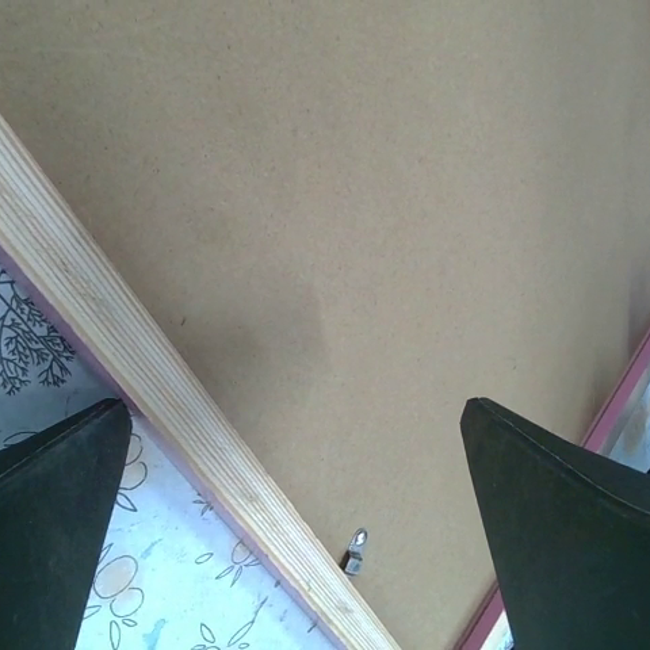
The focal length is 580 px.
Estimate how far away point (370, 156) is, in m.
0.183
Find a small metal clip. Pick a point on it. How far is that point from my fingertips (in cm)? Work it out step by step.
Where the fingertips would meet: pixel (296, 404), depth: about 14.9 cm
Small metal clip: pixel (351, 561), depth: about 21.3 cm
Forward = object depth - fingertip depth = 21.3 - 14.9 = 6.4 cm
Right of the fingertips: about 1.9 cm
Down from the fingertips: about 6.5 cm
Straight-line distance = sqrt(forward^2 + right^2 + down^2) = sqrt(6.4^2 + 1.9^2 + 6.5^2) = 9.3 cm
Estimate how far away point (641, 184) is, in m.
0.320
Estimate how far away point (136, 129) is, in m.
0.134
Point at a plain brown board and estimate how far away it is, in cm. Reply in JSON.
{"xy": [363, 182], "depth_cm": 18.3}
